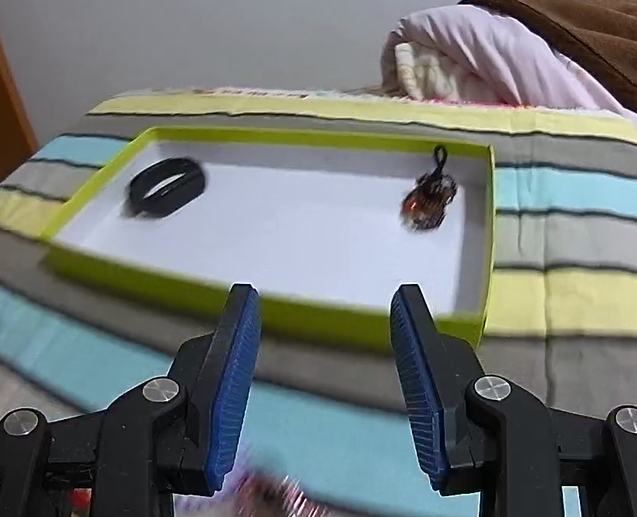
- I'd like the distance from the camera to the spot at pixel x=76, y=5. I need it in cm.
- 104.8 cm.
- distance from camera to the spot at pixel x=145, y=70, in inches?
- 48.0 in.
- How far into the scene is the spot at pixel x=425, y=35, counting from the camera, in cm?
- 62.9 cm.
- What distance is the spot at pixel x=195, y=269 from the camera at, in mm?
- 291 mm.
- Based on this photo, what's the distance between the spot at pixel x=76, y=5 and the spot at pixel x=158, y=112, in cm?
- 92.4 cm.
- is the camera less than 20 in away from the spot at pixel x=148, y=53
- No.
